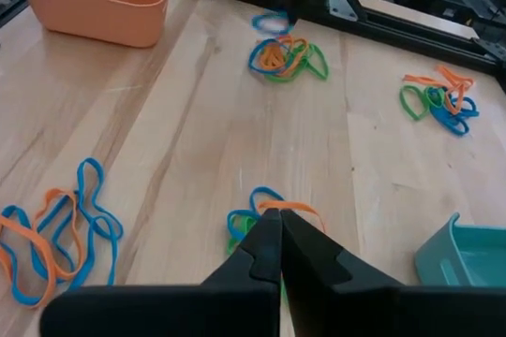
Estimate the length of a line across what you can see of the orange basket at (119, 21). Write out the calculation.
Real size ≈ 13.2 cm
Edges: (41, 23), (163, 23)
Size in pixels = 163 − 41 = 122 px
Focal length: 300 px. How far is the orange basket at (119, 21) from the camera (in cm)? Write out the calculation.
Depth = focal length × real size / size in pixels = 300 × 13.2 / 122 = 32.5 cm
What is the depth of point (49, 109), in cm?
29.1
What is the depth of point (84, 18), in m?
0.325
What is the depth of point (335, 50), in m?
0.475
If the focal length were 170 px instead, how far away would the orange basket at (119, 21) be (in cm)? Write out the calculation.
Depth = focal length × real size / size in pixels = 170 × 13.2 / 122 = 18.4 cm
